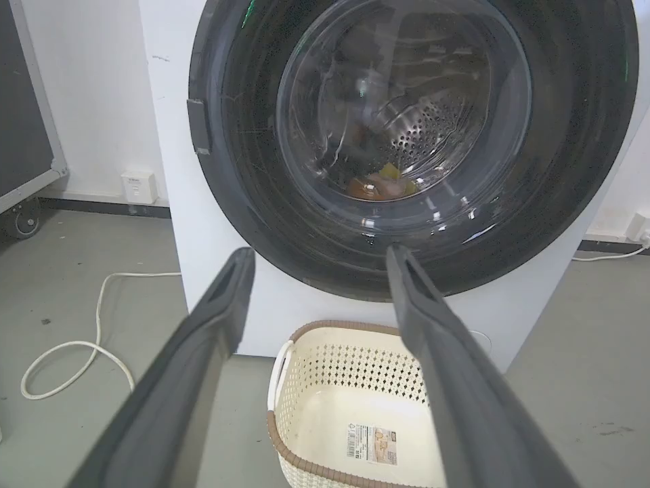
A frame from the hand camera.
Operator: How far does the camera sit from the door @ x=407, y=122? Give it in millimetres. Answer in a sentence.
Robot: The estimated depth of the door @ x=407, y=122 from the camera is 438 millimetres.
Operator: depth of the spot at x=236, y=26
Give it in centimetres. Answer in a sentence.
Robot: Looking through the camera, the spot at x=236, y=26 is about 33.5 centimetres away.
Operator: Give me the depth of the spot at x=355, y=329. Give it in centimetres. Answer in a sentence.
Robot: The estimated depth of the spot at x=355, y=329 from the camera is 56.9 centimetres.
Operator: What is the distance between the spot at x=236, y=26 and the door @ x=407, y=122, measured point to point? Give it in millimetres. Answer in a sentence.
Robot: The segment joining the spot at x=236, y=26 and the door @ x=407, y=122 has a length of 237 millimetres.
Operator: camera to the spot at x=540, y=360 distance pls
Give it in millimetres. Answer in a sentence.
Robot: From the lens, the spot at x=540, y=360 is about 726 millimetres away.
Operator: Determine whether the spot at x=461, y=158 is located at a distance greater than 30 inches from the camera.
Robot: Nope.
